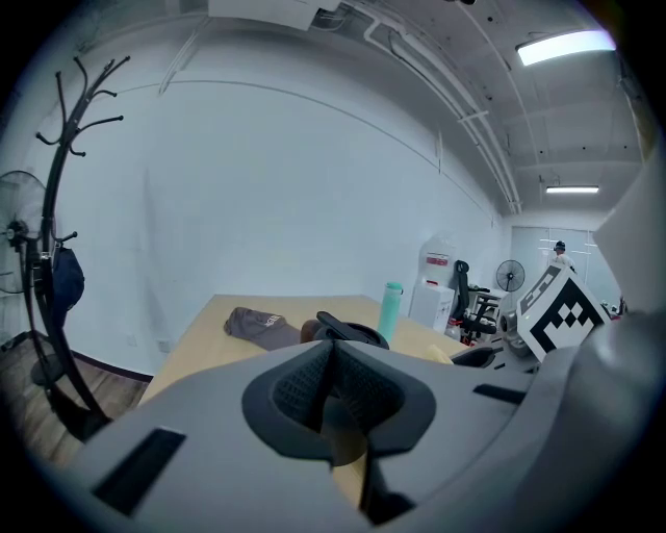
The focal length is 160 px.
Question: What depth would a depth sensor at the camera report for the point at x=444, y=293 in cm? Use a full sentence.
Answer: In camera coordinates, the point at x=444, y=293 has a depth of 128 cm.

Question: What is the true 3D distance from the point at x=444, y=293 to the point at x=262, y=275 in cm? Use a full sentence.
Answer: Taking depth into account, the point at x=444, y=293 and the point at x=262, y=275 are 153 cm apart.

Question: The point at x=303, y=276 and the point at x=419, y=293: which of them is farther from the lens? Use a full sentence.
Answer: Comparing how far the point at x=303, y=276 and the point at x=419, y=293 are from the camera, the farther is the point at x=419, y=293.

